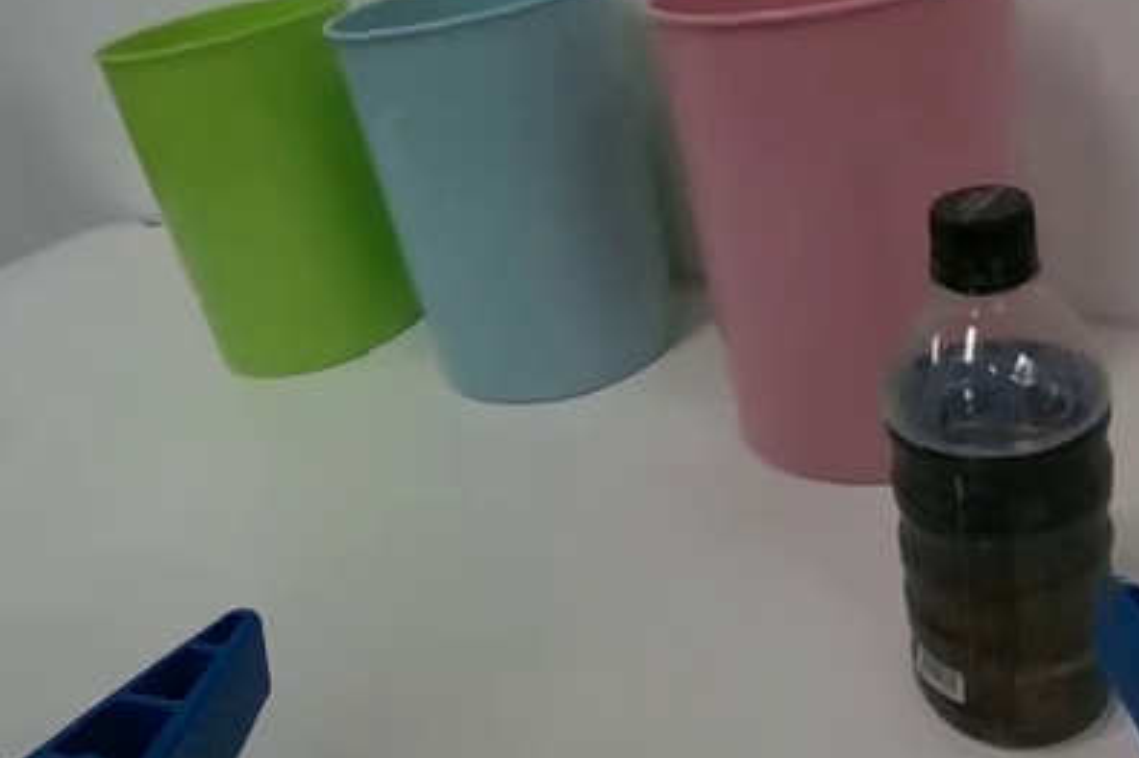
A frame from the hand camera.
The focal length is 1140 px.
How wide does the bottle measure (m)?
0.065

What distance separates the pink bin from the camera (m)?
0.463

